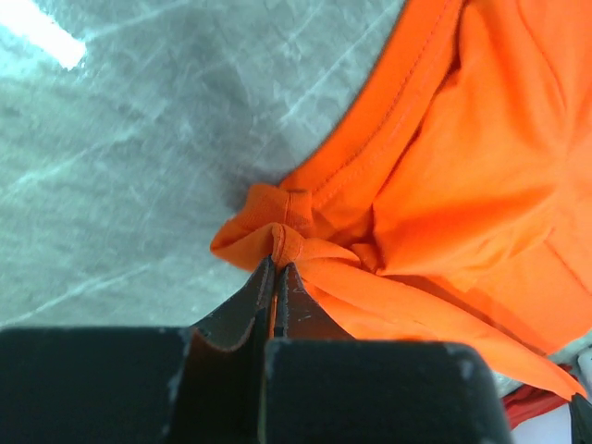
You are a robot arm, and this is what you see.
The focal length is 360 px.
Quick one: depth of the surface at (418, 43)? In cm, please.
15.9
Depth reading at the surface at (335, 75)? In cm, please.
16.0
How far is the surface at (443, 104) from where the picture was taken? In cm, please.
17.9
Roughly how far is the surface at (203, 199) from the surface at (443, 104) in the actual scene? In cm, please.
12.8
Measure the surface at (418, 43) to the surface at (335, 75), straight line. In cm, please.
4.0
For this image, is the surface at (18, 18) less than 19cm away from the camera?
yes
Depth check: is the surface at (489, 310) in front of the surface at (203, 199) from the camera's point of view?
no
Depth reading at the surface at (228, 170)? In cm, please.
17.3
